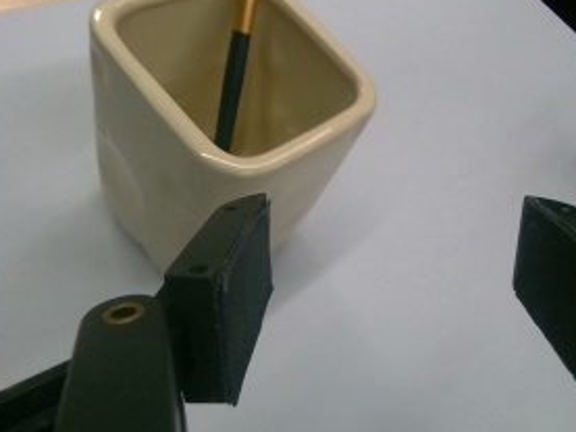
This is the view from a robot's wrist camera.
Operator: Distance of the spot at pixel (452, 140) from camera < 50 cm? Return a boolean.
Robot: True
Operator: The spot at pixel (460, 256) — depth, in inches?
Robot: 11.2
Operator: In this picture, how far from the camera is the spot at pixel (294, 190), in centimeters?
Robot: 17.1
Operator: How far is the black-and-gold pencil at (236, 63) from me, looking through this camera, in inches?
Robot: 7.1
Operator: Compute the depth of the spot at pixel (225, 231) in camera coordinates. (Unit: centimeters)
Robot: 8.9
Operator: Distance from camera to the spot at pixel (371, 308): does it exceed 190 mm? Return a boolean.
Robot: True
